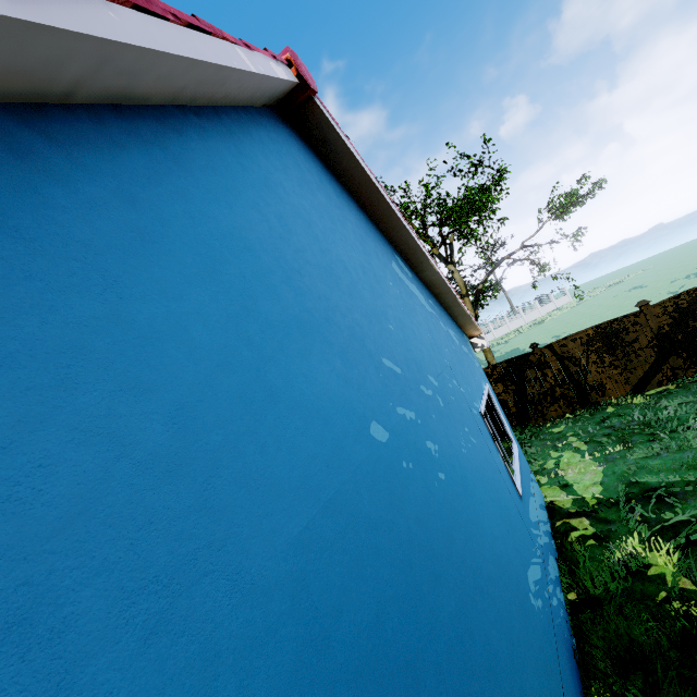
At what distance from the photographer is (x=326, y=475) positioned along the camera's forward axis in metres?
1.62

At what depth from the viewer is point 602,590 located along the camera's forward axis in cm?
488

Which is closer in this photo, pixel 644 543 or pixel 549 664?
pixel 549 664

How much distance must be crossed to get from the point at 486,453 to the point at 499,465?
0.57 metres

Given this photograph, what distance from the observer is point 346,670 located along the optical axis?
1268 mm

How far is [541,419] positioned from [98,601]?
516 inches

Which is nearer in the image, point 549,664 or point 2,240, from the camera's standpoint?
point 2,240

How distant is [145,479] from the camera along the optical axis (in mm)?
960

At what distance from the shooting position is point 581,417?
35.1 feet

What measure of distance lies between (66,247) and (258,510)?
3.39 feet

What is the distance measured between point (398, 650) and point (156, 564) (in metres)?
1.24

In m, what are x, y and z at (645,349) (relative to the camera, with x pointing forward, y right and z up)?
(10.31, 8.78, -0.02)

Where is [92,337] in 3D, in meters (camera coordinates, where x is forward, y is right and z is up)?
(1.00, -0.73, 0.03)

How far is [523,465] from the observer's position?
6770mm

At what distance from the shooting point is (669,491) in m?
6.19

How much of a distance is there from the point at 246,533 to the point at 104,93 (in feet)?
5.65

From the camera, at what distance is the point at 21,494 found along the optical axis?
742 millimetres

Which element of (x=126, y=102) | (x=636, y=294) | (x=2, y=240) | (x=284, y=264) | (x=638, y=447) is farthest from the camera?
(x=636, y=294)

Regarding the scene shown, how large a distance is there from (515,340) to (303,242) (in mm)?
39527

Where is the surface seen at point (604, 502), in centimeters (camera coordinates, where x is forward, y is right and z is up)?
(664, 489, -294)

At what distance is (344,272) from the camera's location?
291 centimetres

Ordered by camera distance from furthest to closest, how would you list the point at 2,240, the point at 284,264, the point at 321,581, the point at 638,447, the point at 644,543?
the point at 638,447, the point at 644,543, the point at 284,264, the point at 321,581, the point at 2,240

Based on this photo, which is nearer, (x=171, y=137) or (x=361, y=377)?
(x=171, y=137)
